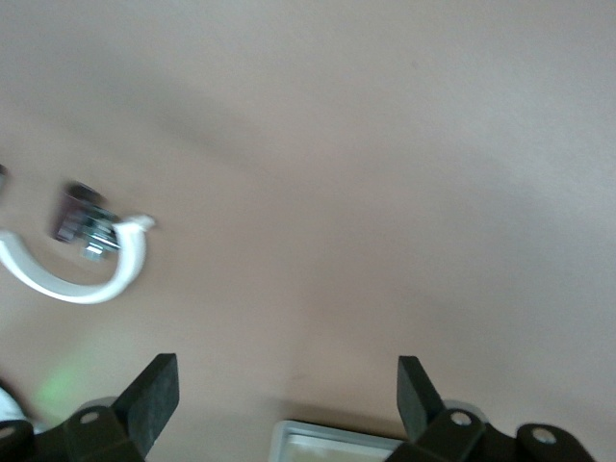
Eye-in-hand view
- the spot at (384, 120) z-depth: 34.5 cm
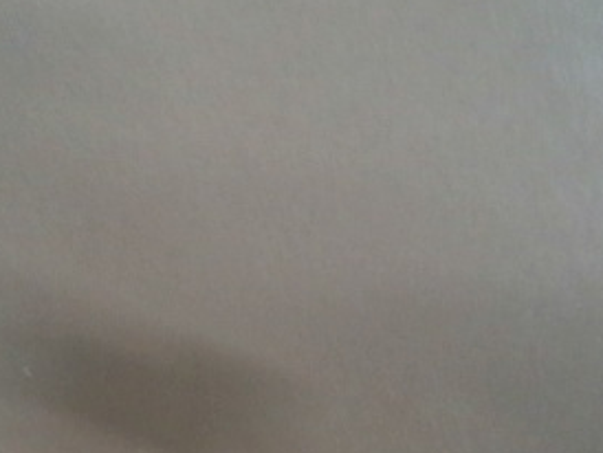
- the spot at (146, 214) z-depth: 22.5 cm
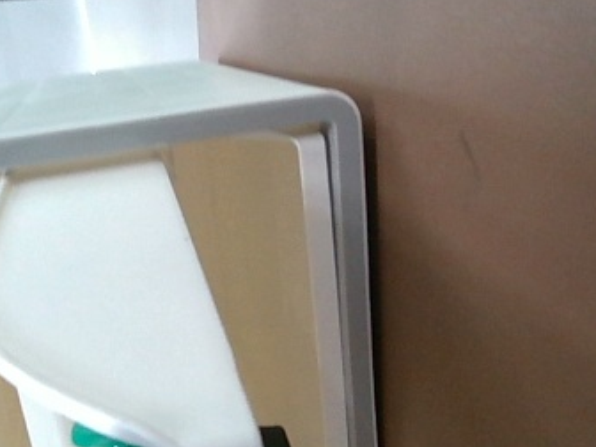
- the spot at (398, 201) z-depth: 28.3 cm
